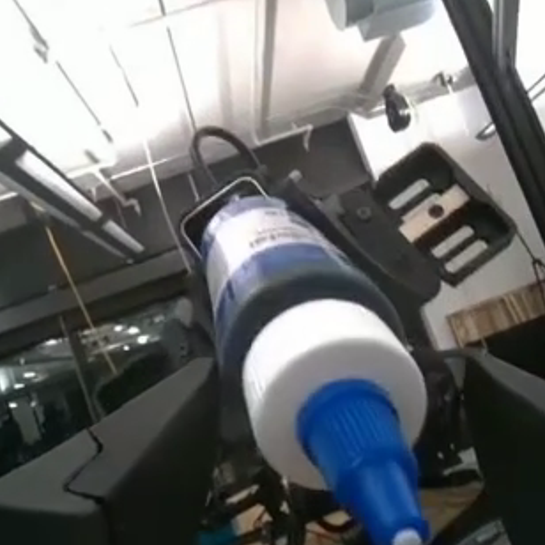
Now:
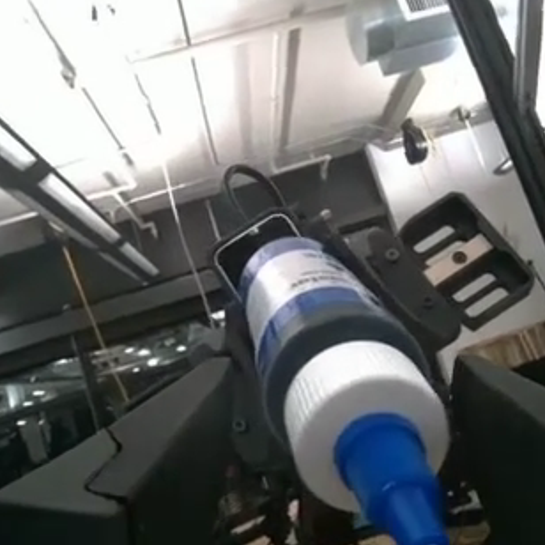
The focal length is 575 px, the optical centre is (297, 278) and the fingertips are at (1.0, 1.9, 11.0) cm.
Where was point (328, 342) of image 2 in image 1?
[289, 302]
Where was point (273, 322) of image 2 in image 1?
[231, 284]
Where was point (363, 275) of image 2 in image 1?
[332, 233]
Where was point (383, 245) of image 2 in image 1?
[355, 203]
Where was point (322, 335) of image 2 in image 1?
[283, 294]
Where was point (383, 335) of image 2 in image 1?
[350, 293]
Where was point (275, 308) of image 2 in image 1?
[232, 269]
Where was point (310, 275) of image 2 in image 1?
[269, 232]
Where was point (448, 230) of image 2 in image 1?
[423, 184]
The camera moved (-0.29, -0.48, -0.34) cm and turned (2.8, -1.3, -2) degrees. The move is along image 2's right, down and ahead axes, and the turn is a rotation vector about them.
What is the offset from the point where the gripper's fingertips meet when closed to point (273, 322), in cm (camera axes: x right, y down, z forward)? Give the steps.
Match in image 1: (231, 284)
Lens distortion: too large to triangulate
Depth: about 12.2 cm
Right of the camera = (x - centre x) * depth / focal length = (273 - 297) * 12.2 / 575 = -0.5 cm
Down from the camera = (y - centre y) * depth / focal length = (322 - 278) * 12.2 / 575 = 0.9 cm
From the fingertips = (right, down, depth) - fingertips = (-0.5, 0.9, 12.2) - (1.0, 1.9, 11.0) = (-1.5, -1.0, 1.2) cm
Would closing now pinch that exact spot? maybe
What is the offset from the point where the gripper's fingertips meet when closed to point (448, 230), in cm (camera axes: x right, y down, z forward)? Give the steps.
Match in image 1: (423, 184)
Lens distortion: small, but the shift is too small to rely on once the turn is undone
Depth: about 26.4 cm
Right of the camera = (x - centre x) * depth / focal length = (448 - 297) * 26.4 / 575 = 6.9 cm
Down from the camera = (y - centre y) * depth / focal length = (230 - 278) * 26.4 / 575 = -2.2 cm
From the fingertips = (right, down, depth) - fingertips = (6.9, -2.2, 26.4) - (1.0, 1.9, 11.0) = (5.9, -4.1, 15.4) cm
Would closing now pinch that exact spot? no
